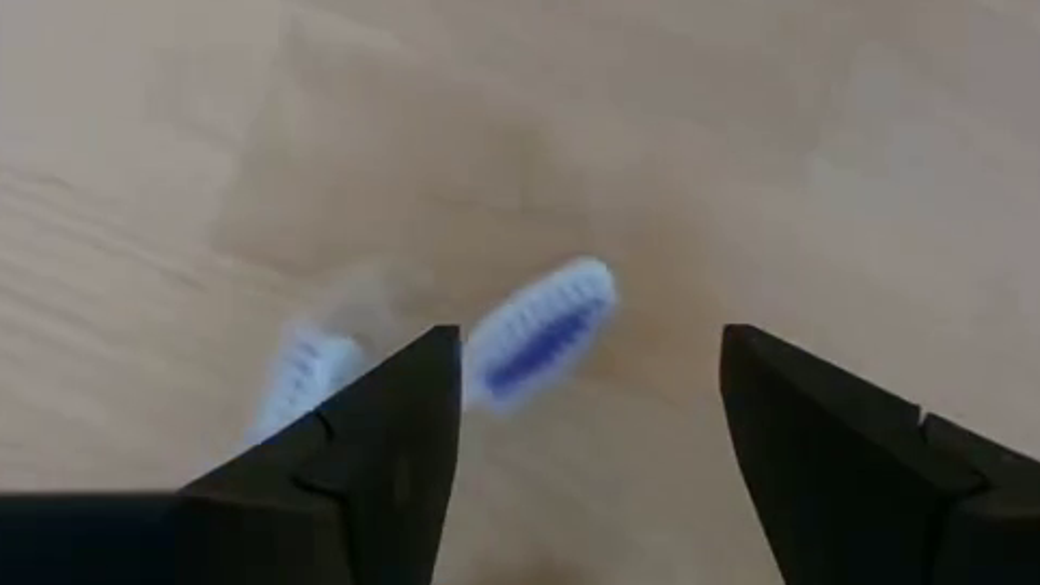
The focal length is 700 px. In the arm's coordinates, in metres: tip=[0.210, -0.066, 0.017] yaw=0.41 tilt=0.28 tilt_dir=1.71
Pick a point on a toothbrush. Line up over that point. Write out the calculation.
Toothbrush: at (540, 335)
Spot straight below the gripper: (570, 320)
Error right in the picture: about -0.006 m
Error up in the picture: about -0.003 m
Picture right, in the arm's axes = (cos(yaw), sin(yaw)) = (cos(0.41), sin(0.41)) = (0.917, 0.399)
Picture up, in the arm's axes = (-sin(yaw), cos(yaw)) = (-0.399, 0.917)
Move = error right * picture right + error up * picture up = -0.006 * (0.917, 0.399) + (-0.003) * (-0.399, 0.917) = (-0.004, -0.005) m
Target = tip + move = (0.210, -0.066) + (-0.004, -0.005) = (0.206, -0.071) m
Distance to move = sqrt((-0.004)^2 + (-0.005)^2) = 0.006 m
Already lined up (within 0.02 m)? 0.006 < 0.02, so yes
